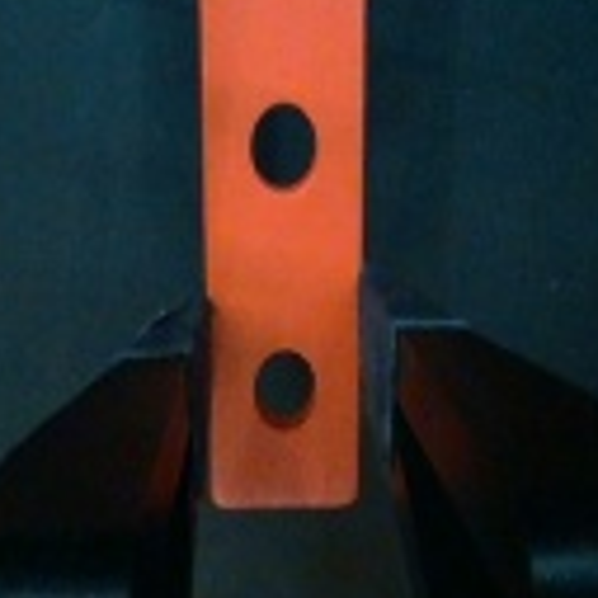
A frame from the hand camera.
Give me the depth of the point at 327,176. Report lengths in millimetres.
Approximately 125 millimetres
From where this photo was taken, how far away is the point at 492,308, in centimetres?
Approximately 18.5 centimetres
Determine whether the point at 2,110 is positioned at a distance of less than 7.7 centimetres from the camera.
Nope
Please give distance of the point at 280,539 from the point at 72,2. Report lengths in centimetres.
Approximately 11.2 centimetres
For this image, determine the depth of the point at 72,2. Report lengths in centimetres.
Approximately 17.0 centimetres
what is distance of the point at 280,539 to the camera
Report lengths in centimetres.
Approximately 19.2 centimetres
